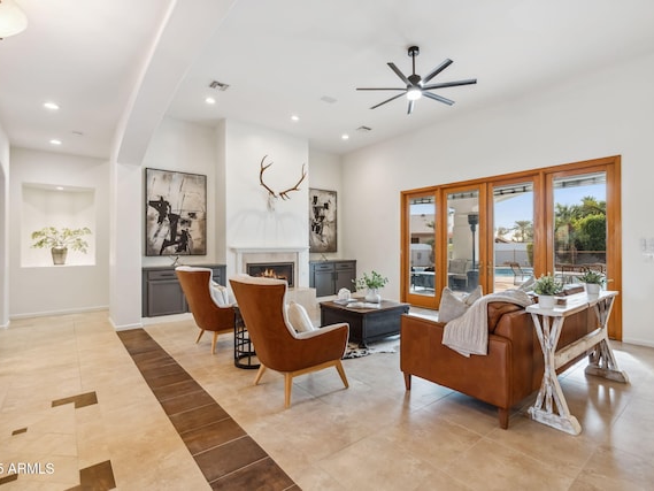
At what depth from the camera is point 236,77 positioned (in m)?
4.77

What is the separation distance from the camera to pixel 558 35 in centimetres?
373

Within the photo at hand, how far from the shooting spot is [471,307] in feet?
8.04

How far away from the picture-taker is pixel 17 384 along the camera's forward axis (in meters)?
3.36

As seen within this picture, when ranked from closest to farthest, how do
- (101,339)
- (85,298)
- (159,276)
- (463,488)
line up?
(463,488), (101,339), (159,276), (85,298)

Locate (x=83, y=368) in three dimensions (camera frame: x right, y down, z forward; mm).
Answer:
(-2585, 1308, 3764)

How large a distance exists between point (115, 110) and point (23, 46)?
1.55m

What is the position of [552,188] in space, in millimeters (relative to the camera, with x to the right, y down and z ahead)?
(3398, -866, 5075)

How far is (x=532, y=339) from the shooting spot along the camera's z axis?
98.6 inches

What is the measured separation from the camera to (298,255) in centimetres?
711

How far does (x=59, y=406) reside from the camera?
2.89 m

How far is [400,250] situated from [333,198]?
2.28 m

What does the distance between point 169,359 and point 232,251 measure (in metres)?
2.64

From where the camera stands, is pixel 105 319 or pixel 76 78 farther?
pixel 105 319

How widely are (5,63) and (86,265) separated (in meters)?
4.28

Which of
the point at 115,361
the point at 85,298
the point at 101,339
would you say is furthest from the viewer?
the point at 85,298

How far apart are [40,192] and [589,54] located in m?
9.51

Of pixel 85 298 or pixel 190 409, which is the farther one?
pixel 85 298

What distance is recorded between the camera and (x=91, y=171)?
23.3 feet

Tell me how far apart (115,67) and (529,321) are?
15.8ft

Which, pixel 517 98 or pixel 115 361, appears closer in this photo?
pixel 115 361

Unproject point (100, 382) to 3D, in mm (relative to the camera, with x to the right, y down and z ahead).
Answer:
(-2160, 1308, 3379)

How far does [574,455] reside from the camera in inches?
79.8
